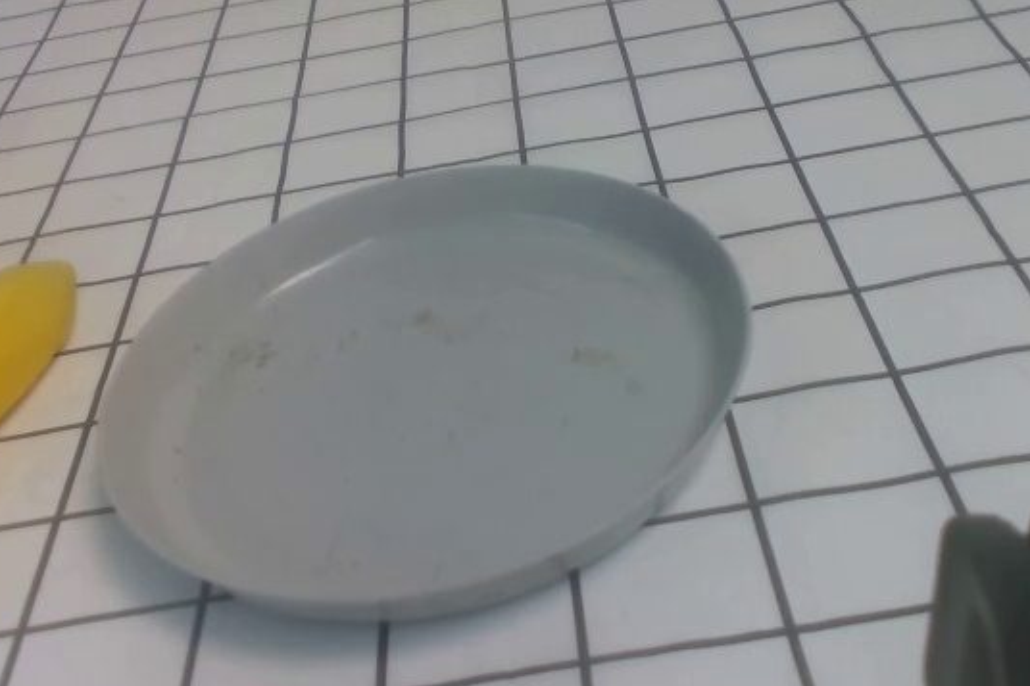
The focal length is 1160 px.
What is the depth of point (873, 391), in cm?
32.9
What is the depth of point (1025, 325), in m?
0.341
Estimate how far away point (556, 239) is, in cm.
40.4
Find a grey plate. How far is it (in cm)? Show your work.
Pixel: (421, 387)
Edges: (101, 483), (749, 310)
Size in pixels = √((749 − 101)² + (483 − 310)²) = 671 px
True size ≈ 18.8 cm
Depth = focal length × true size / size in pixels = 1160 × 18.8 / 671 = 32.5 cm
